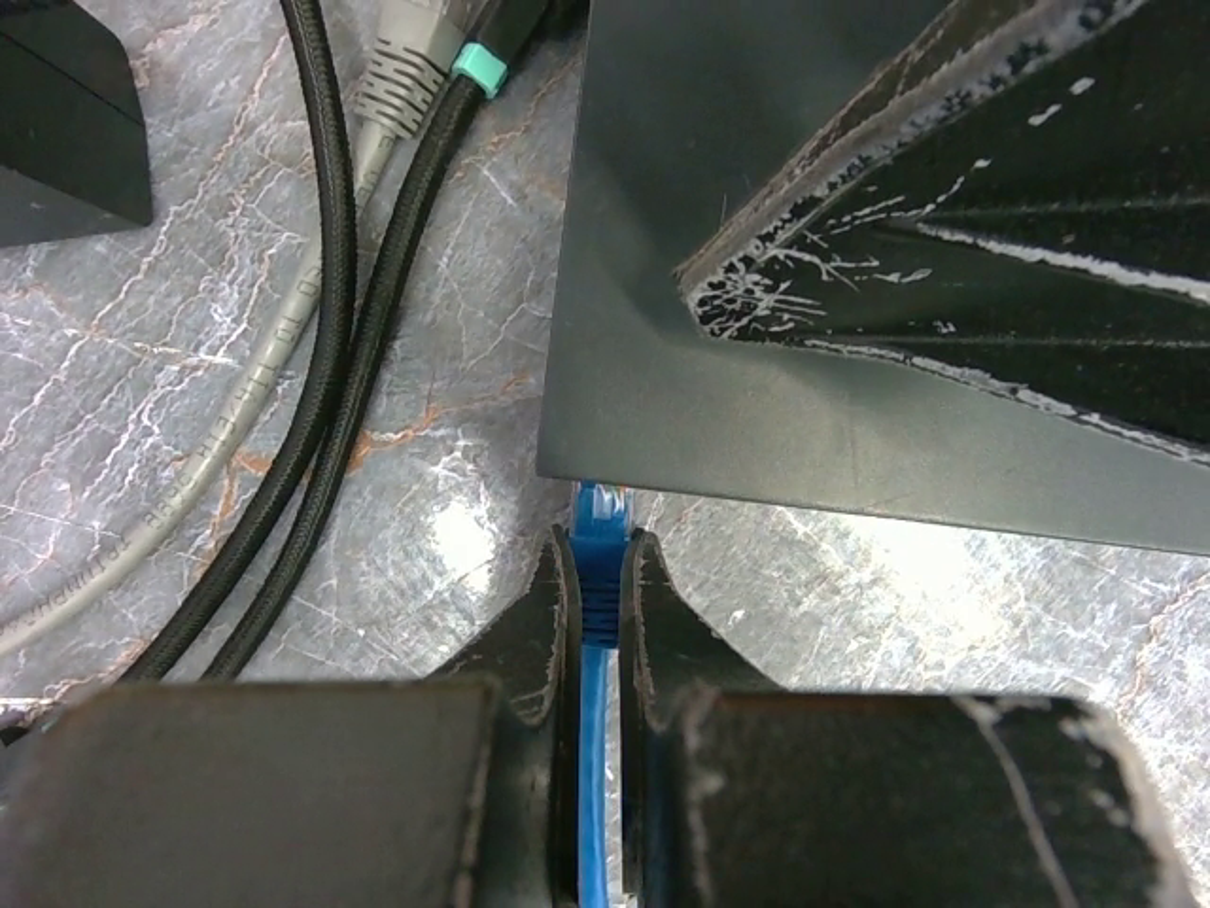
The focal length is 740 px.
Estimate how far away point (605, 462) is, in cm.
12.9
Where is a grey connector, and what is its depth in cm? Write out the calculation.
Position in the image: (418, 46)
Opposite edges: (373, 53), (446, 73)
Size in the image = sqrt((446 - 373)**2 + (73 - 53)**2) = 76 px
True size ~ 1.5 cm
Depth = focal length * true size / size in the image = 740 * 1.5 / 76 = 14.6 cm
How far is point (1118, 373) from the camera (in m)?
0.08
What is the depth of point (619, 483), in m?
0.13
